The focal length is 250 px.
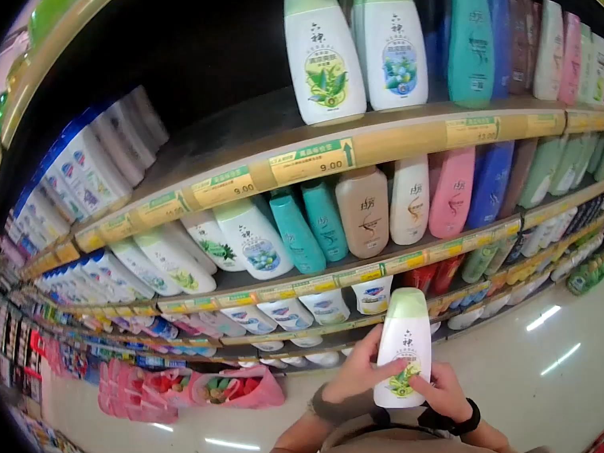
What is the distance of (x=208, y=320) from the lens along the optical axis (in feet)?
2.02

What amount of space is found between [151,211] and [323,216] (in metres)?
0.26

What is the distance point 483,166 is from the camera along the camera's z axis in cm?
31.0

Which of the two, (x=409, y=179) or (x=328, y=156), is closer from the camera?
(x=328, y=156)

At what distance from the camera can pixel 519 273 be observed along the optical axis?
2.278 feet

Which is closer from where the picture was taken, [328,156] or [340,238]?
[328,156]

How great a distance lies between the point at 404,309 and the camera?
259 millimetres

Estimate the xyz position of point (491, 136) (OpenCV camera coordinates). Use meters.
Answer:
(0.234, -0.113, 0.221)

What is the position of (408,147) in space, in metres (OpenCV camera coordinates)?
(0.117, -0.089, 0.242)

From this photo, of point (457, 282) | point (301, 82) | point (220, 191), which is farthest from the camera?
point (457, 282)

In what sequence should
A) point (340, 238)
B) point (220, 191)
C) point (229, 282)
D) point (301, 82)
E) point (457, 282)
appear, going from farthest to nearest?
point (457, 282) > point (229, 282) > point (340, 238) > point (220, 191) > point (301, 82)

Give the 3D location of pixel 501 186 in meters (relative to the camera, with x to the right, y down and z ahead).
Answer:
(0.349, -0.070, 0.320)

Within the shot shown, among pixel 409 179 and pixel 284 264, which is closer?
pixel 409 179

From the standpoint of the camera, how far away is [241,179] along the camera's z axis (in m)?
0.26

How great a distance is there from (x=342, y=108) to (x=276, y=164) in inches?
3.65

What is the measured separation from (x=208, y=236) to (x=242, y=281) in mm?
124

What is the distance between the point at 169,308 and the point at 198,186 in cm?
42.4

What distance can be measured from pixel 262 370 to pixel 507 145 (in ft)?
4.05

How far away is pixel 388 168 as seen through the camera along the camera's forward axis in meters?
0.33

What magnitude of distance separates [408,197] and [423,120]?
153mm

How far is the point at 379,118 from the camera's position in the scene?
0.24 m

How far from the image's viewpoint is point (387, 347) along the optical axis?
0.26 m

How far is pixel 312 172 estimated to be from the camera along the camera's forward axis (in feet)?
0.84
